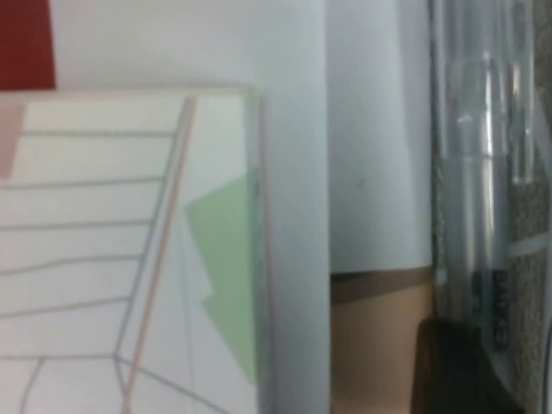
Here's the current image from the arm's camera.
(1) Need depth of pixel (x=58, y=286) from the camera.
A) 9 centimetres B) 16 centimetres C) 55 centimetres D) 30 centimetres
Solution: A)
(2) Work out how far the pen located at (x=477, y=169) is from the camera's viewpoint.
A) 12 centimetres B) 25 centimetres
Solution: A)
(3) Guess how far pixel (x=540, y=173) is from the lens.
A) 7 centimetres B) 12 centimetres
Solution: B)
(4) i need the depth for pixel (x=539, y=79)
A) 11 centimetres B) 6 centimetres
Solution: A)
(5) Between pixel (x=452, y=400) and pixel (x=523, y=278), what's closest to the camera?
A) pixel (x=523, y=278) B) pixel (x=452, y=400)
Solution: B)
